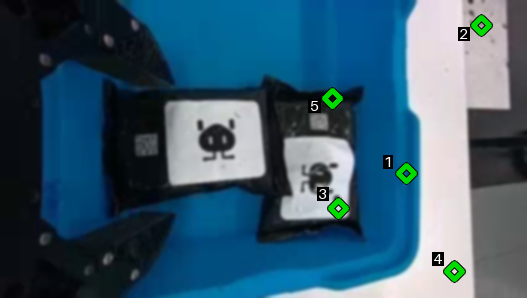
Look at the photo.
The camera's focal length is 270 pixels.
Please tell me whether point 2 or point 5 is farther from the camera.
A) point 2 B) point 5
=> A
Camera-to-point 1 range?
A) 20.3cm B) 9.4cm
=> A
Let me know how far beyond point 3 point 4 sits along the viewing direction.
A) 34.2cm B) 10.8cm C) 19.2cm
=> B
